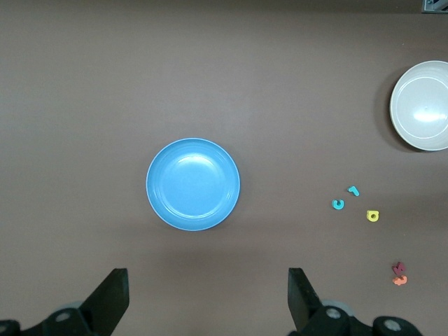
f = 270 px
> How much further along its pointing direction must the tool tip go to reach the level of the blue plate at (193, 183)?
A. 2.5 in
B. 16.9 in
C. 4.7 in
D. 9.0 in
B
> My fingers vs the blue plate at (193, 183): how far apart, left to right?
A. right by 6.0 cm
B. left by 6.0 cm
B
